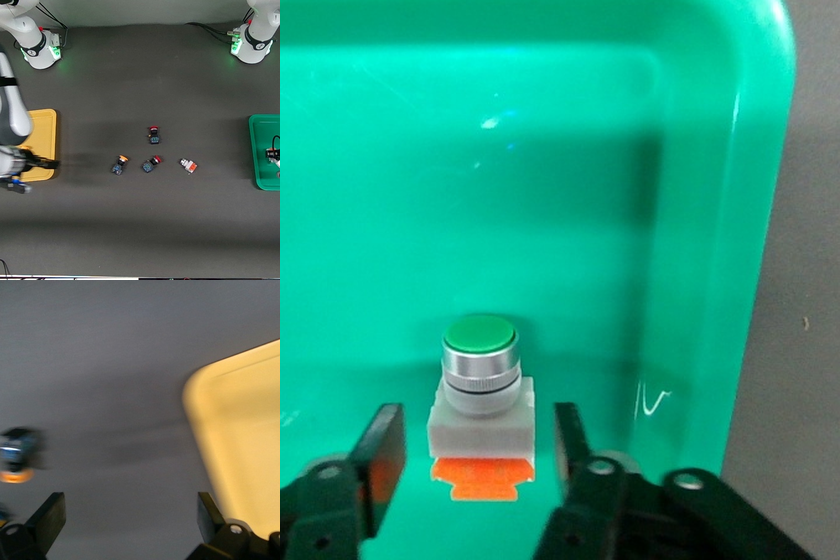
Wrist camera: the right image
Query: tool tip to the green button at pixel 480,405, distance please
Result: ~1.7 centimetres.
